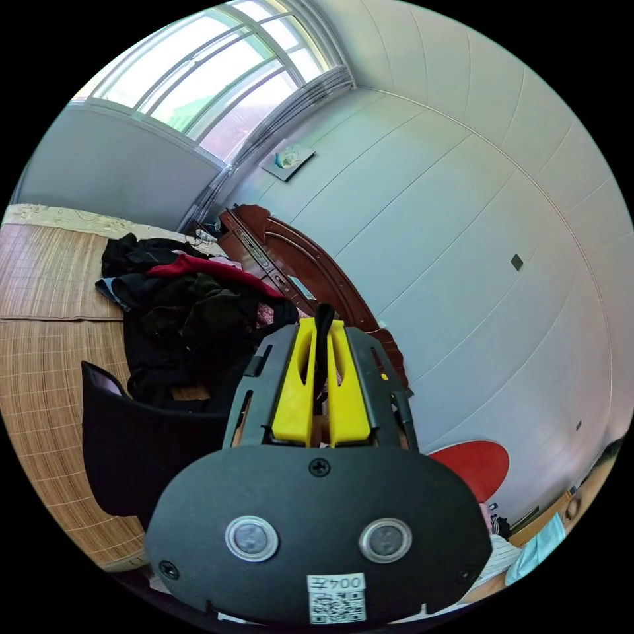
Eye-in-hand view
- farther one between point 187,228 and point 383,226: point 187,228
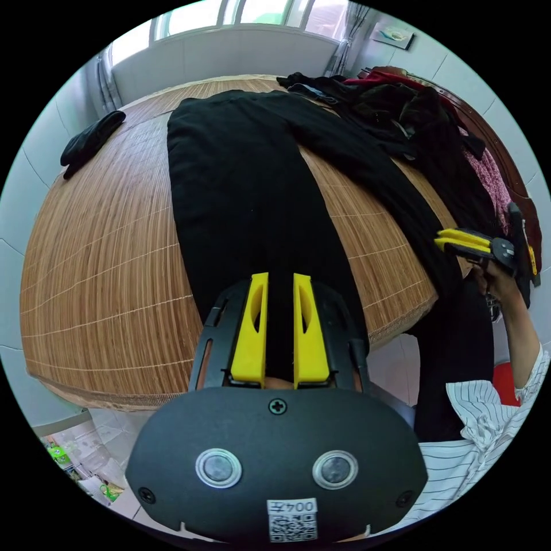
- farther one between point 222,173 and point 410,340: point 410,340
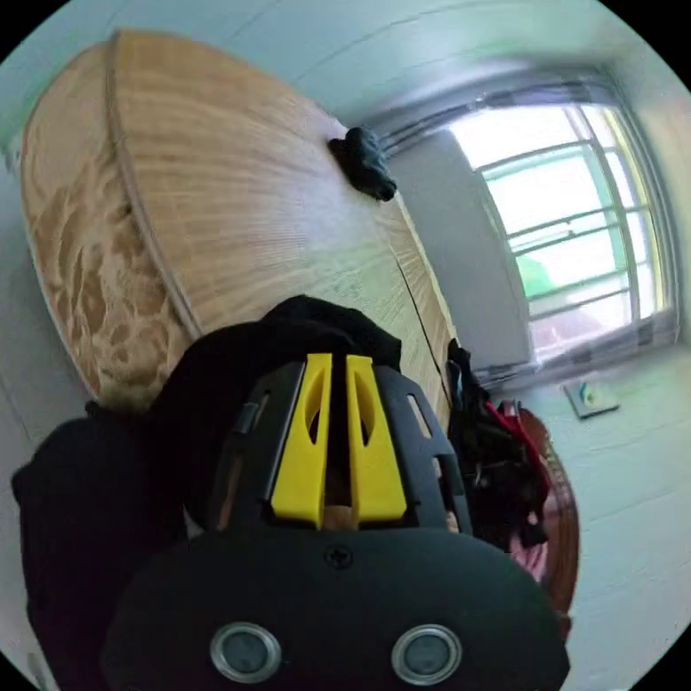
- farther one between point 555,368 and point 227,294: point 555,368
